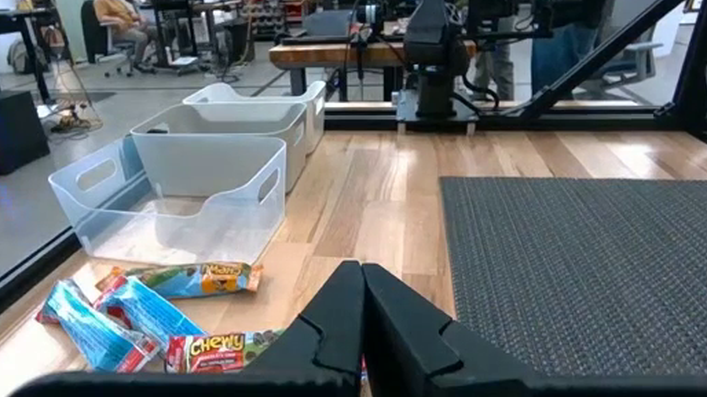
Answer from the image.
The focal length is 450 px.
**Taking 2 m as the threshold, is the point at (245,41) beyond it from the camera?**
yes

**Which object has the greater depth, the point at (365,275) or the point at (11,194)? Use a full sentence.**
Of the point at (365,275) and the point at (11,194), the more distant from the viewpoint is the point at (11,194).

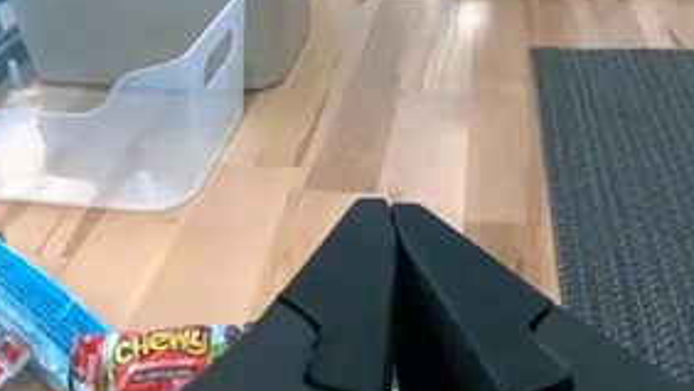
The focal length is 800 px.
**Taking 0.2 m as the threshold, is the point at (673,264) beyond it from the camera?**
yes

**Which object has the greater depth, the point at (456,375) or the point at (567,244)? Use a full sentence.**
Of the point at (456,375) and the point at (567,244), the more distant from the viewpoint is the point at (567,244).

